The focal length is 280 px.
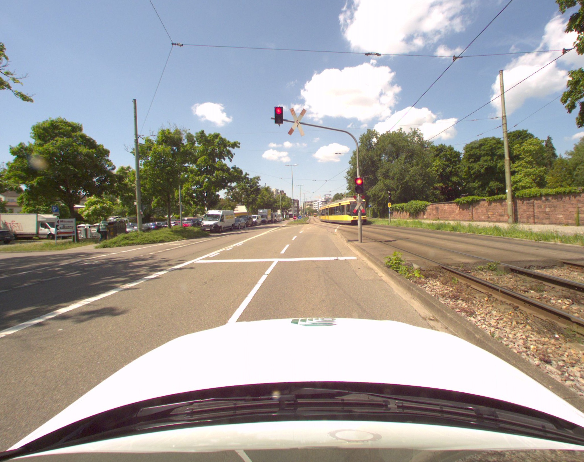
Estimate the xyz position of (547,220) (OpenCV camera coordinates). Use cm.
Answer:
(1579, -63, 1602)

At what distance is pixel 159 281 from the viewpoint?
22.5 feet

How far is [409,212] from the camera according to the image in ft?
127

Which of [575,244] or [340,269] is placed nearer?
[340,269]

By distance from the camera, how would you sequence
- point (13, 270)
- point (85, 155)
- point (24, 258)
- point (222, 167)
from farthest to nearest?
point (222, 167) > point (85, 155) > point (24, 258) > point (13, 270)

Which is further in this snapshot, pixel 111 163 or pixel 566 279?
pixel 111 163

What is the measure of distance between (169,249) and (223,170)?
852 inches

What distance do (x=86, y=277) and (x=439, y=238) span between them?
13.8m

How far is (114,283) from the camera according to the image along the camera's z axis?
686 centimetres

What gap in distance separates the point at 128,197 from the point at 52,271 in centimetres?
5820

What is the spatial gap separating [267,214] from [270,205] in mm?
14960

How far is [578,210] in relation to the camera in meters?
14.0

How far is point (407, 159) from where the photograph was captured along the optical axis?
49821 millimetres

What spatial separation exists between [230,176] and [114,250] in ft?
59.3

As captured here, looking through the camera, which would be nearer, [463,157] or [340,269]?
[340,269]

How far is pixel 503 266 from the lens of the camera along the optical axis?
6371 mm

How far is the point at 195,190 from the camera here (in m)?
32.9

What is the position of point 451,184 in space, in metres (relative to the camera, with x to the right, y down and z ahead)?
(43.29, -12.36, 71.61)

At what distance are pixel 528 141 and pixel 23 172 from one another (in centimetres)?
8950

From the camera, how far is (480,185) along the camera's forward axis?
7189cm

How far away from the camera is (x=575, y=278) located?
5406 millimetres

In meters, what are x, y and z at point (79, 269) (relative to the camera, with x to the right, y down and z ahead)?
(-7.13, 1.23, 9.97)

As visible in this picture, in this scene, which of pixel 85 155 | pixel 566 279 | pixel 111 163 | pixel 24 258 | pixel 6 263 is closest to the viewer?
pixel 566 279
